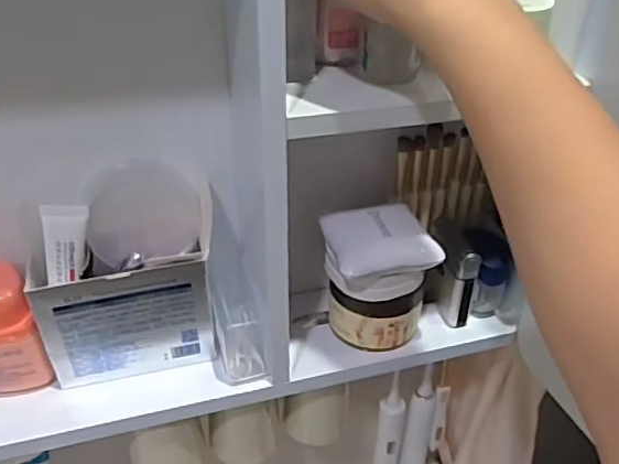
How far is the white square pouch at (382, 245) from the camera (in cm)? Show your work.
Endpoints: (327, 257), (440, 245)
Actual size ≈ 8.5 cm
Apparent size = √((440 − 327)² + (257 − 245)²) = 114 px
Focal length ≈ 620 px
Distance from the camera = focal length × actual size / apparent size = 620 × 8.5 / 114 = 46.2 cm
